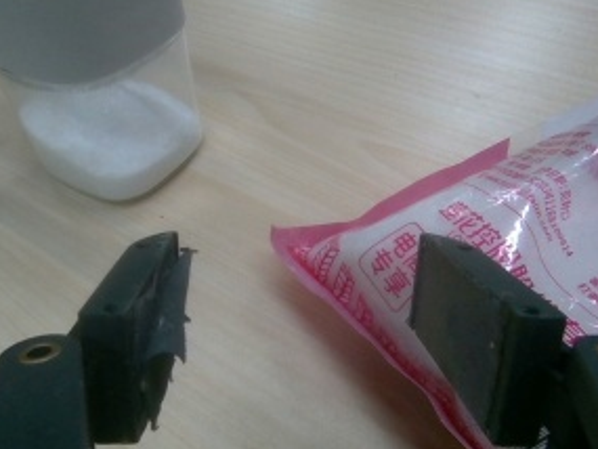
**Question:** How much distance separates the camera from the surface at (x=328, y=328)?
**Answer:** 17.8 centimeters

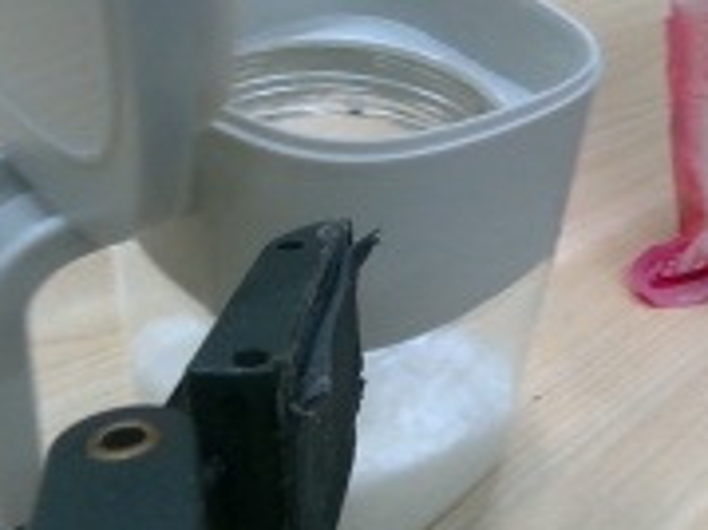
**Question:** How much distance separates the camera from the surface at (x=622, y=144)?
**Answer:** 32.3 centimeters

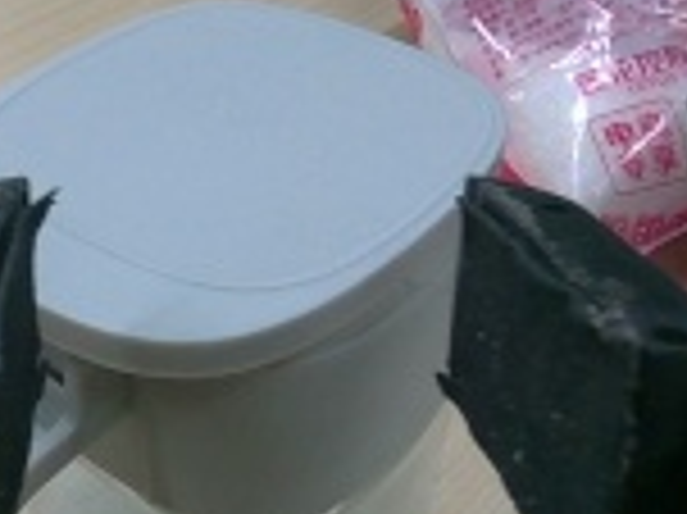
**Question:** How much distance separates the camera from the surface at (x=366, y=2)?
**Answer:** 45.5 centimeters

